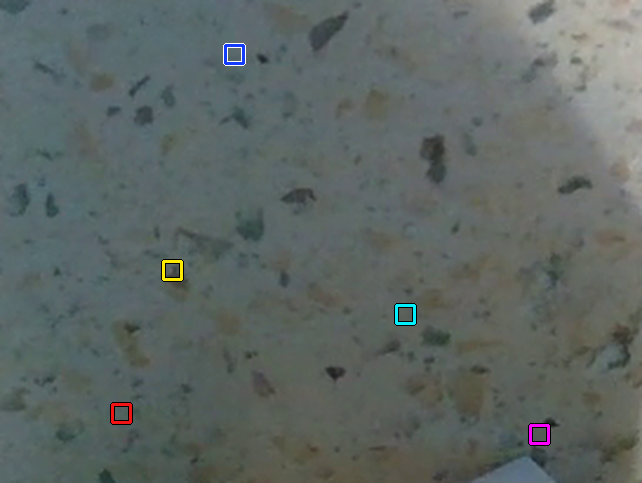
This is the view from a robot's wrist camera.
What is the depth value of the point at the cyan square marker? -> 8.5 cm or so.
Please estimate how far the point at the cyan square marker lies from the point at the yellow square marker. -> Around 2.1 cm.
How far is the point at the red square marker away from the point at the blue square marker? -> I get 3.7 cm.
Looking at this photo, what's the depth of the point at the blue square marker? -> Roughly 7.5 cm from the viewpoint.
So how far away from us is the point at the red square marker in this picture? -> It's 8.9 cm away.
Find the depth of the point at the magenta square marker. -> That's 9.1 cm.
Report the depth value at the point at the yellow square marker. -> Its depth is about 8.3 cm.
